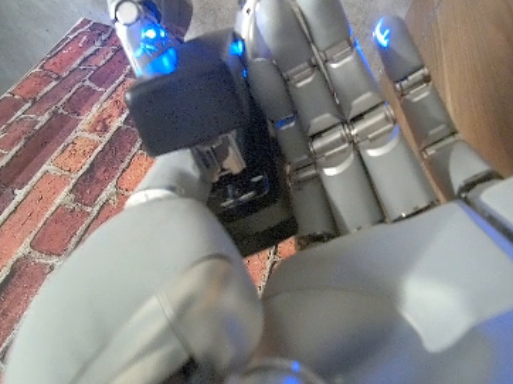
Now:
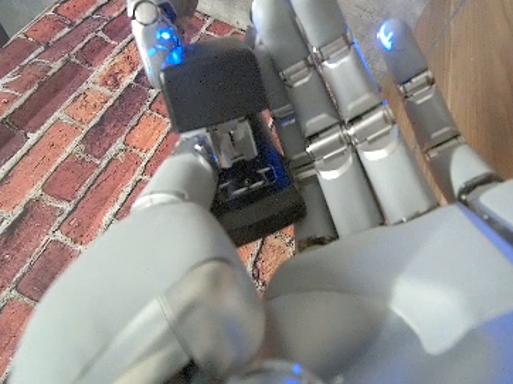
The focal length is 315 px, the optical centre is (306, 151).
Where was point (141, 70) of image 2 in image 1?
[129, 110]
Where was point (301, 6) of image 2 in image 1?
moved
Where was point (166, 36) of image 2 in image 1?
moved
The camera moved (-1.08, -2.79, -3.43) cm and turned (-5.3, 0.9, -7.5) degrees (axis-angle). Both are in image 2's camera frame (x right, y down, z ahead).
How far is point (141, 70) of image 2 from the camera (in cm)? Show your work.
Match in image 1: (129, 110)
Lens distortion: small, but non-square pixels can throw off triangulation
Depth ≈ 75.8 cm
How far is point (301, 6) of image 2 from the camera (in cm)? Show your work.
Match in image 1: it moved, so can't triangulate
Depth ≈ 10.1 cm
